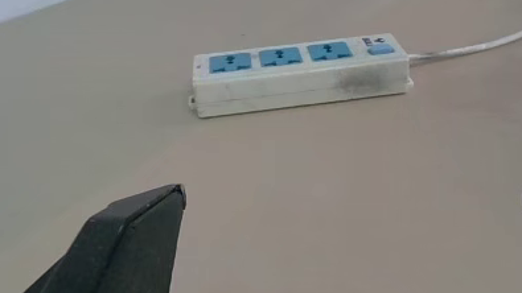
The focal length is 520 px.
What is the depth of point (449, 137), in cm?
36.1
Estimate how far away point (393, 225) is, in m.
0.293
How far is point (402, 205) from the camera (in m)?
0.307
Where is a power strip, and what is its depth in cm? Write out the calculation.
Location: (301, 79)
Edges: (191, 87), (409, 61)
Size in pixels = √((409 - 191)² + (87 - 61)²) = 220 px
Physical size ≈ 16.6 cm
Depth = focal length × physical size / size in pixels = 520 × 16.6 / 220 = 39.2 cm
